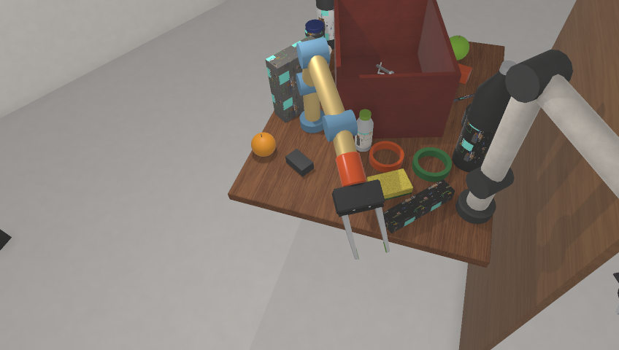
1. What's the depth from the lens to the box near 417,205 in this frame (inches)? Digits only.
36.2
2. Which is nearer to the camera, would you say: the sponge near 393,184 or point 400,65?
sponge near 393,184
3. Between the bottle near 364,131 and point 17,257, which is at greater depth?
point 17,257
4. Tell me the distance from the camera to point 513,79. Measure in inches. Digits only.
25.1
